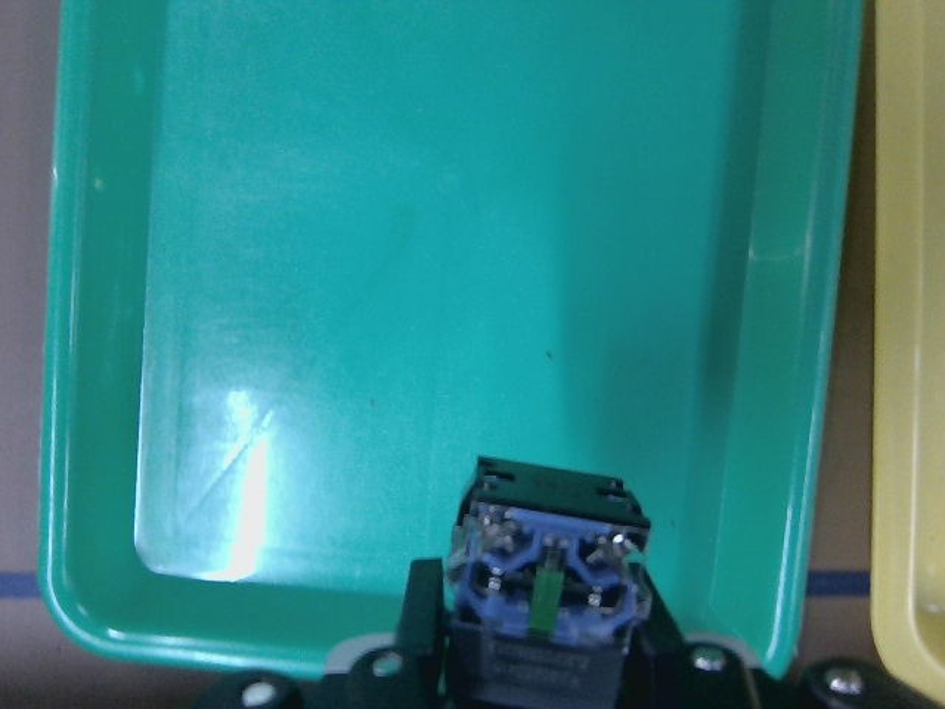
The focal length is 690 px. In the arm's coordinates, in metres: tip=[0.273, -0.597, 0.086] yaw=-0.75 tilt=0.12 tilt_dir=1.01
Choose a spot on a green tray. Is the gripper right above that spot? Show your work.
Green tray: pixel (375, 244)
Where the gripper would land: (526, 601)
Gap right in the image ~ -0.048 m
Gap up in the image ~ 0.096 m
Image right, in the arm's axes = (cos(yaw), sin(yaw)) = (cos(-0.75), sin(-0.75)) = (0.732, -0.682)
Image up, in the arm's axes = (-sin(yaw), cos(yaw)) = (0.682, 0.732)
Move = gap right * image right + gap up * image up = -0.048 * (0.732, -0.682) + 0.096 * (0.682, 0.732) = (0.030, 0.103) m
New position = tip + move = (0.273, -0.597) + (0.030, 0.103) = (0.303, -0.494) m
Length of the move = sqrt(0.030**2 + 0.103**2) = 0.107 m
Lined up (within 0.02 m)? 0.107 >= 0.02, so no
